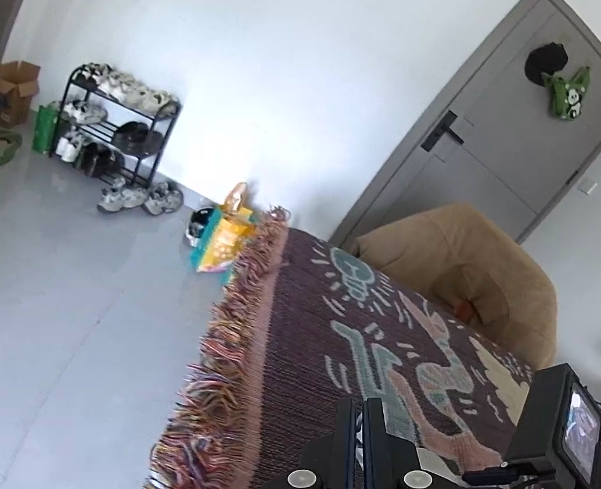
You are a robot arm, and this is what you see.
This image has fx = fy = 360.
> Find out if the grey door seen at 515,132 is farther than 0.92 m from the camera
yes
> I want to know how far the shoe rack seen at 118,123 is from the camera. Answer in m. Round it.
approx. 1.6 m
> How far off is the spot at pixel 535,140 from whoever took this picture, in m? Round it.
approx. 1.5 m
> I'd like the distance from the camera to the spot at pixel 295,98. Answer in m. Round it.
approx. 1.6 m
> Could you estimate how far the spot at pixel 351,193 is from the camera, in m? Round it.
approx. 1.8 m
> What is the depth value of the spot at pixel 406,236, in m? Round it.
approx. 0.8 m
